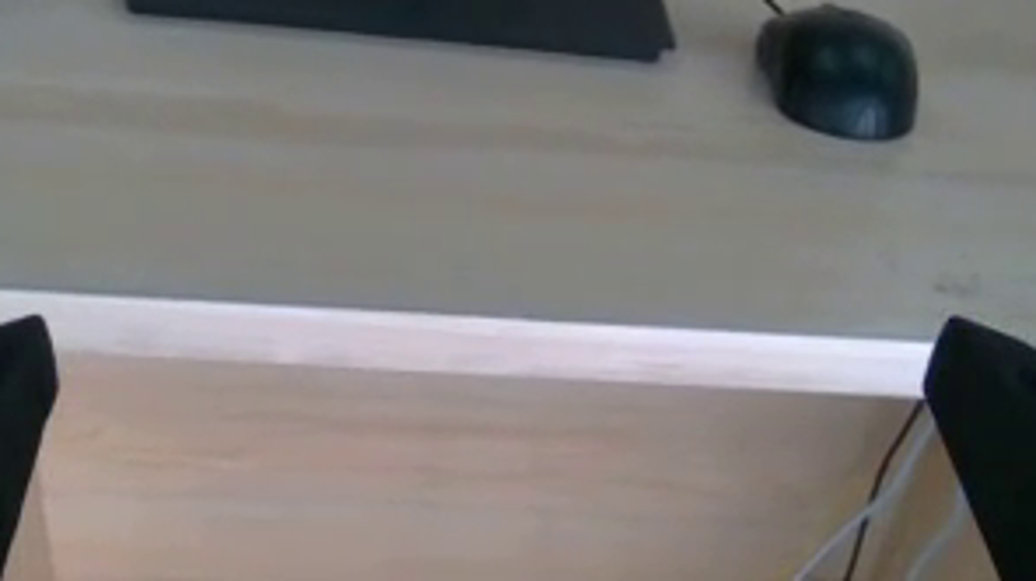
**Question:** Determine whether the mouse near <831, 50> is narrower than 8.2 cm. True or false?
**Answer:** true

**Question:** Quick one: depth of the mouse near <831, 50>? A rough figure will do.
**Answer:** From where the picture was taken, the mouse near <831, 50> is about 41 cm away.

